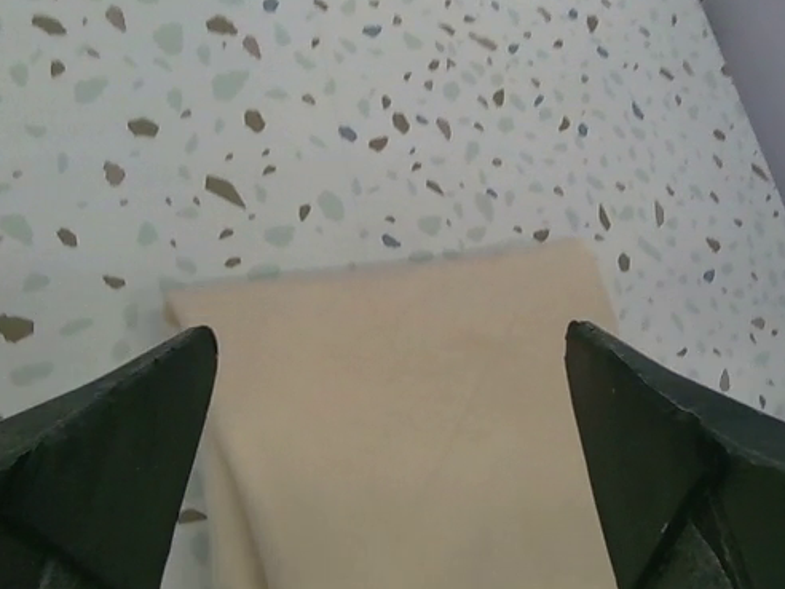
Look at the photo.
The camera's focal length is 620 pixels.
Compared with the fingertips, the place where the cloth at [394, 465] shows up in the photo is lower.
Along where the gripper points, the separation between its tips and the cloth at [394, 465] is 2.0 inches.
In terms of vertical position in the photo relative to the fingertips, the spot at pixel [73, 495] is further down.
